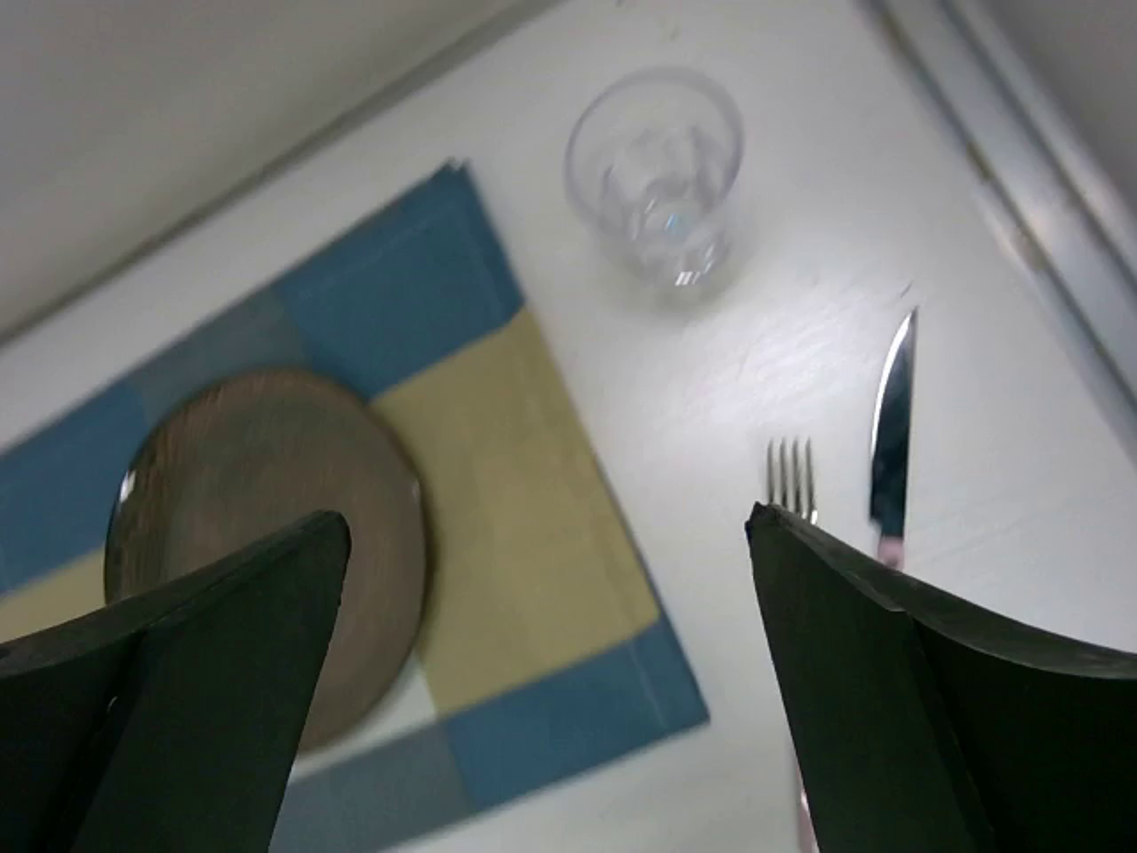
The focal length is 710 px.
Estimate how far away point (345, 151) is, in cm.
49.1
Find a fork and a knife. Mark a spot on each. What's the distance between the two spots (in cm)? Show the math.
Fork: at (787, 466), depth ≈ 37.4 cm
Knife: at (894, 398), depth ≈ 36.5 cm
Gap across the image ≈ 6.4 cm
Depth gap = 37.4 - 36.5 = 0.9 cm
Straight-line distance = √(gap across the image² + depth gap²) = √(6.4² + 0.9²) = 6.5 cm
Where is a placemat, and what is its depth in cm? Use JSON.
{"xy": [546, 670], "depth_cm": 39.2}
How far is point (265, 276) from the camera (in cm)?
49.4
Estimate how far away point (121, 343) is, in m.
0.525
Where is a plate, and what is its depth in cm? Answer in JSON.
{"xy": [270, 448], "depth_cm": 45.8}
